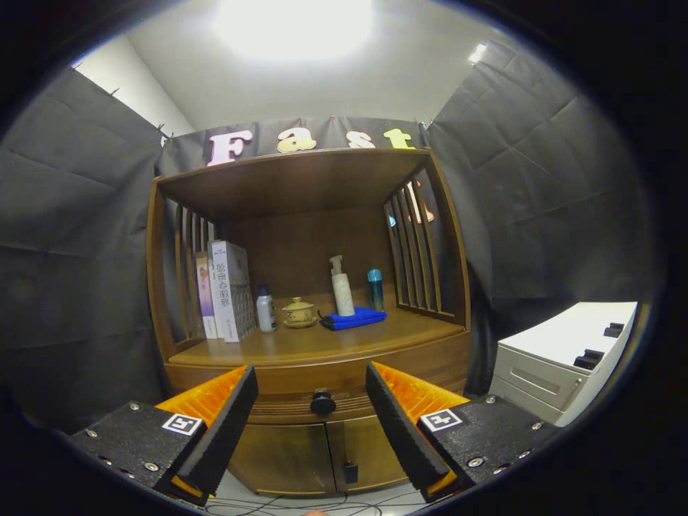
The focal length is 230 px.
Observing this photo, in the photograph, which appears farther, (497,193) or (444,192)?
(497,193)

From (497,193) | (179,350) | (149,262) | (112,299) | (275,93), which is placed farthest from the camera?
(275,93)

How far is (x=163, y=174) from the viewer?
961mm

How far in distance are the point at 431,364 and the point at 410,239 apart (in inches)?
13.57

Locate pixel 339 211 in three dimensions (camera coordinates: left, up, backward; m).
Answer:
(0.012, 0.164, -0.714)

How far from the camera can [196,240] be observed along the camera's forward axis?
47.5 centimetres

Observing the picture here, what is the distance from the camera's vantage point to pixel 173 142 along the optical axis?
3.523ft

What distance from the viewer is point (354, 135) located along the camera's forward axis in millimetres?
1413

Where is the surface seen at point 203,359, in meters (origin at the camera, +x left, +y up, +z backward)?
(0.226, -0.194, -0.303)

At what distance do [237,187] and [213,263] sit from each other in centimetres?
19.1

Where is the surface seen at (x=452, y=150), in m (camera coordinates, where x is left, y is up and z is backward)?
(-0.717, 0.774, -1.221)

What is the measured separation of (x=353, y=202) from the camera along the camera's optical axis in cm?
66.0

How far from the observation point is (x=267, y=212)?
24.61 inches

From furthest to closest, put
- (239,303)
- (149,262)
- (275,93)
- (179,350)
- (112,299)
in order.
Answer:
1. (275,93)
2. (112,299)
3. (239,303)
4. (179,350)
5. (149,262)

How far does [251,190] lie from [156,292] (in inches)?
12.45

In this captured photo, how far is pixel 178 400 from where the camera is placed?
0.232 ft

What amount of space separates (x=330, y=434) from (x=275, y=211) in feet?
2.049

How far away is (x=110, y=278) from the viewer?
1.777 feet

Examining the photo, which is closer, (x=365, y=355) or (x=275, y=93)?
(x=365, y=355)

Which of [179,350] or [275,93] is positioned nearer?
[179,350]

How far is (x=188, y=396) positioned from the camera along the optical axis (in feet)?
0.256

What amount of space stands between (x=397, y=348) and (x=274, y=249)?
0.478 m

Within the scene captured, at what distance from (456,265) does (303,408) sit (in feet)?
1.185
